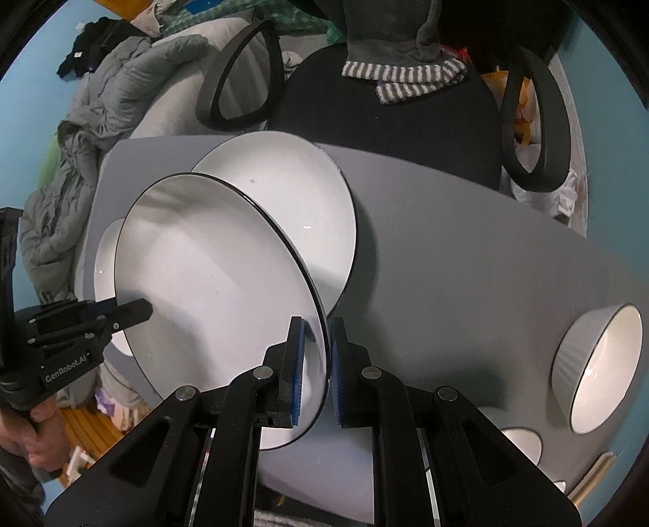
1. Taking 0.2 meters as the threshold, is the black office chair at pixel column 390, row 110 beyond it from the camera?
yes
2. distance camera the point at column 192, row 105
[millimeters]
~631 millimeters
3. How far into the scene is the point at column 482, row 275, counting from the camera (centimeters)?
~15.4 centimeters
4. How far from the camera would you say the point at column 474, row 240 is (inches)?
~6.1 inches
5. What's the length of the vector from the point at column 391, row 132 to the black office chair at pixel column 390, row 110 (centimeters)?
~5.0 centimeters
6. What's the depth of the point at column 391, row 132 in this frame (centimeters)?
~38.4 centimeters
